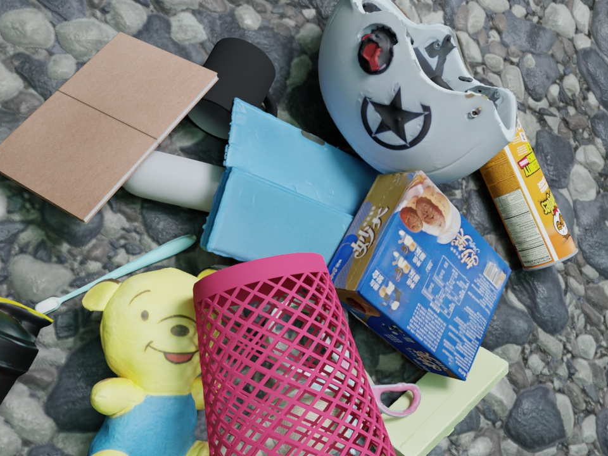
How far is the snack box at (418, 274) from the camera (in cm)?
66.4
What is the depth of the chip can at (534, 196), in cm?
80.5
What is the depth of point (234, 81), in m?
0.632
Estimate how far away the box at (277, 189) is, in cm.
64.2
